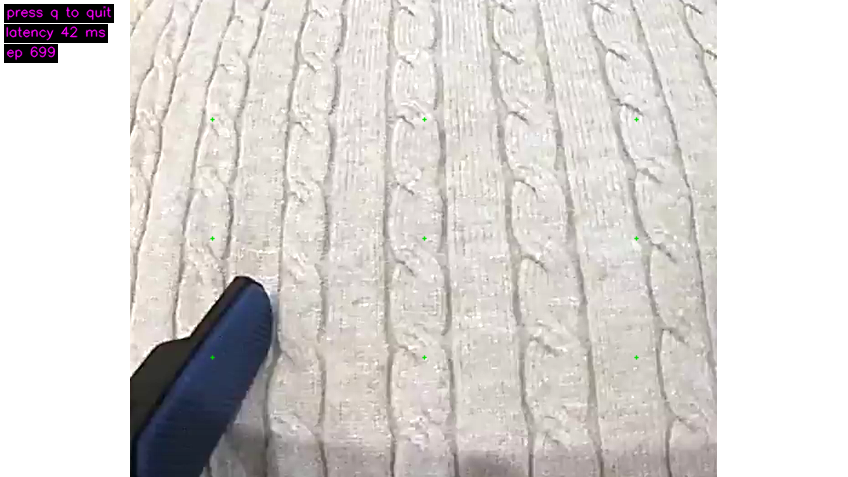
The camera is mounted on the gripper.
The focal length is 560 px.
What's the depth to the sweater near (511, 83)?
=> 0.13 m
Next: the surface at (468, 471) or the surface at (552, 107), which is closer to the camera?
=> The surface at (468, 471)
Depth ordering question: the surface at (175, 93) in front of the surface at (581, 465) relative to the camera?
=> No
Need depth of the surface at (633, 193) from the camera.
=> 0.12 m
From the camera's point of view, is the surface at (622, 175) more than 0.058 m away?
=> Yes
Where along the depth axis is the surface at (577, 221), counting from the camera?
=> 0.11 m
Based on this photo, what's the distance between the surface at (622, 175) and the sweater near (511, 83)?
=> 0.04 m
